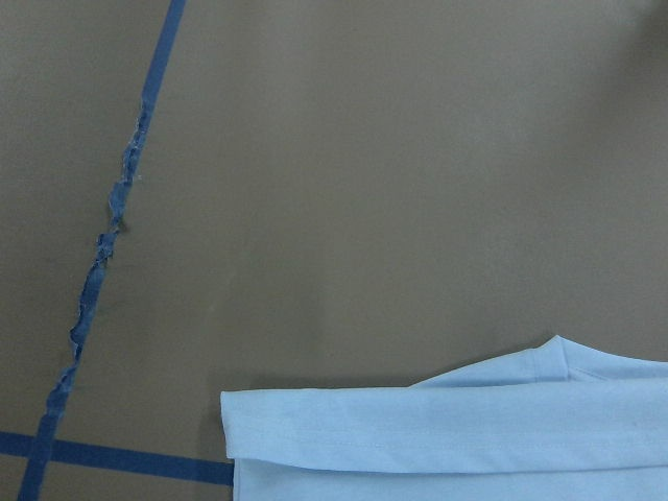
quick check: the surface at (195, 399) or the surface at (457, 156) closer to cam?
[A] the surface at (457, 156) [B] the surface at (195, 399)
[B] the surface at (195, 399)

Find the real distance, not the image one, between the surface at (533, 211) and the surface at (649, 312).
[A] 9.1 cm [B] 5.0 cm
[A] 9.1 cm

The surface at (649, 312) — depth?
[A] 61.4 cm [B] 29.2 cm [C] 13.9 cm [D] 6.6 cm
[B] 29.2 cm

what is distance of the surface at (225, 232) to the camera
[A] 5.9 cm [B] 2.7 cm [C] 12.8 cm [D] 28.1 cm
[D] 28.1 cm

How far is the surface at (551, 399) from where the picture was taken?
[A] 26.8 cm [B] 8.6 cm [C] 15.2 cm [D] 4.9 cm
[A] 26.8 cm

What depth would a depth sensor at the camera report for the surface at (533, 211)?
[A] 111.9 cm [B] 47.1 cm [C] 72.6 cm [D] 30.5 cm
[D] 30.5 cm

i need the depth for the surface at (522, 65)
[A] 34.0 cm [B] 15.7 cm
[A] 34.0 cm

